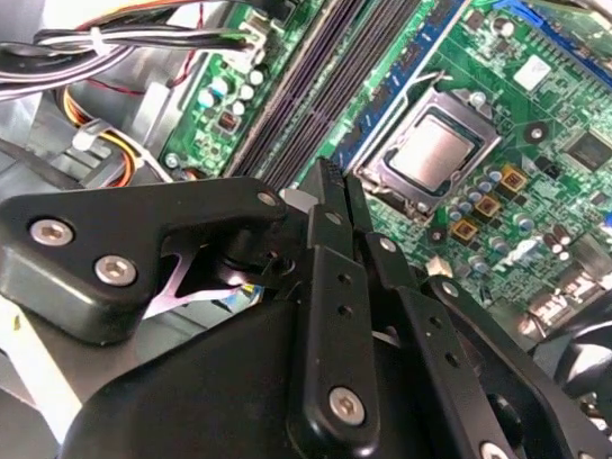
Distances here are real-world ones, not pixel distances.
Input: Please give distance of point (521, 367) from point (297, 278).
Output: Just about 5.6 centimeters.
Input: Point (143, 106) from point (326, 86), distance?
Output: approx 9.8 centimeters
Input: Check whether point (521, 367) lies at a greater depth than point (90, 1).
Output: no
Input: Give the depth of point (143, 106) relative to the camera.
Output: 23.3 centimeters.
